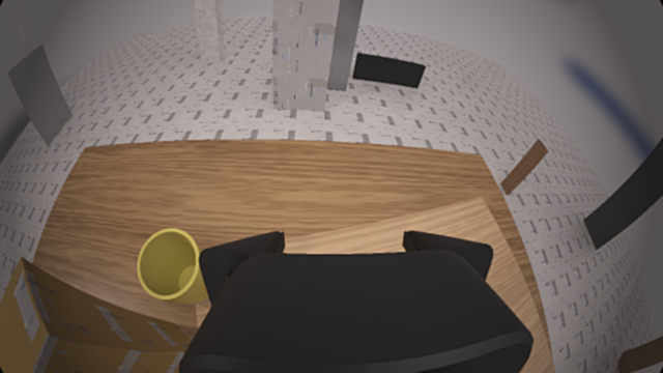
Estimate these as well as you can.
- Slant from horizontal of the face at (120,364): 90 degrees
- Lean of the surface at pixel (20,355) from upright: 90 degrees
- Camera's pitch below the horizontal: 52 degrees
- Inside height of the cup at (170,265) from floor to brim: 0.084 metres
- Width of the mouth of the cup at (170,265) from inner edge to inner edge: 0.076 metres
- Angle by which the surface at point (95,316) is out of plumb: 0 degrees
